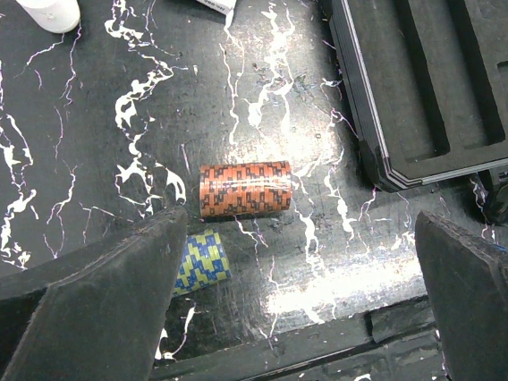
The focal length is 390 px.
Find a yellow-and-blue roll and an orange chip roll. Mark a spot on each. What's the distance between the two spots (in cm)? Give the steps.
Yellow-and-blue roll: at (202, 260), depth ≈ 27.2 cm
Orange chip roll: at (244, 188), depth ≈ 28.5 cm
Offset across the image ≈ 5.8 cm
Depth offset = 28.5 - 27.2 = 1.3 cm
Total distance = √(offset across the image² + depth offset²) = √(5.8² + 1.3²) = 5.9 cm
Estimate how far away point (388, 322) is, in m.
0.339
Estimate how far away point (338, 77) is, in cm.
35.4
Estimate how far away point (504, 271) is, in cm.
8.5
